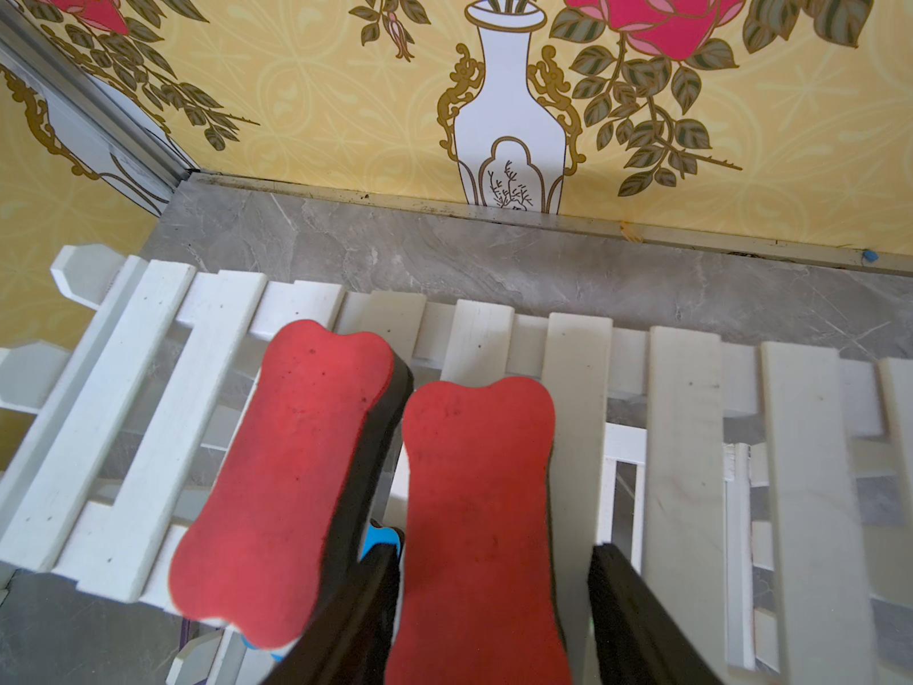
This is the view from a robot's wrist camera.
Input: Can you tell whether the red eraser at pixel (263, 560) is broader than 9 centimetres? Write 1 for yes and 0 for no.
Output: 0
